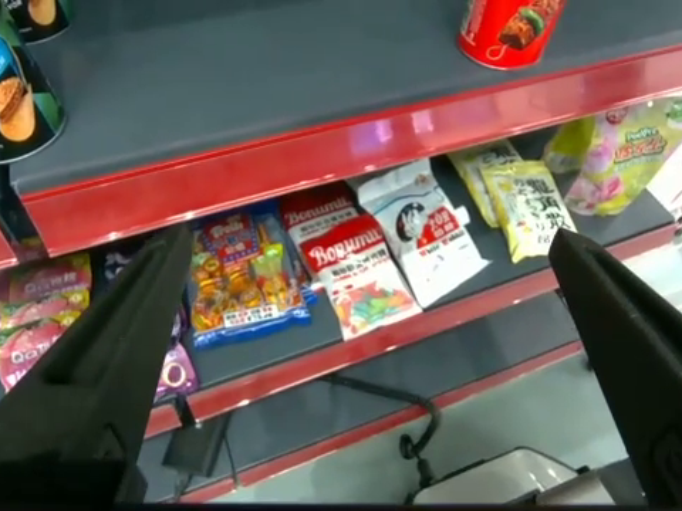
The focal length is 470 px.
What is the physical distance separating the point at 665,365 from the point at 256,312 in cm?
58.6

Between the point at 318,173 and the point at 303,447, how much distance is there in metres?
0.798

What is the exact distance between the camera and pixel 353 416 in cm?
100.0

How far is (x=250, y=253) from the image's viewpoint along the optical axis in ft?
2.255

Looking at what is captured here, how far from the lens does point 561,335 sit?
1.127 meters

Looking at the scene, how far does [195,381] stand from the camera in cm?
60.7

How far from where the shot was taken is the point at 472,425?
1.112 m

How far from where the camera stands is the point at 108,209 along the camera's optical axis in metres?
0.283

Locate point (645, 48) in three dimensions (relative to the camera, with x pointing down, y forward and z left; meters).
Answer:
(-0.163, 0.369, -0.240)

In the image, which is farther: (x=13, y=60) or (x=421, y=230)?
(x=421, y=230)

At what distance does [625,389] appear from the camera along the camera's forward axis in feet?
0.318

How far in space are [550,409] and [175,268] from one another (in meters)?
1.243

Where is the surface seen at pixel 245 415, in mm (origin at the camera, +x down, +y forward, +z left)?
(341, 980, 204)

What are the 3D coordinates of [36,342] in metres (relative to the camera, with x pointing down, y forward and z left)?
(0.114, 0.598, 0.396)

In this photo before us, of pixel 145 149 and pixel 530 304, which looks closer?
pixel 145 149

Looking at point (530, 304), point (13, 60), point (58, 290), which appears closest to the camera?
point (13, 60)

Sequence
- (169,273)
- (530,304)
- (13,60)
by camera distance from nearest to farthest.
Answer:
1. (169,273)
2. (13,60)
3. (530,304)

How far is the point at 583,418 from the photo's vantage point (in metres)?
1.153

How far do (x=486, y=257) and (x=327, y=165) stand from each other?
0.498 meters

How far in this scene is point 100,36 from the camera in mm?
356

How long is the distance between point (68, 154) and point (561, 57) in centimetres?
35.2

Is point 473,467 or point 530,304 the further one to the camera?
point 530,304

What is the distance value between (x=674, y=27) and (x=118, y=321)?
0.474m
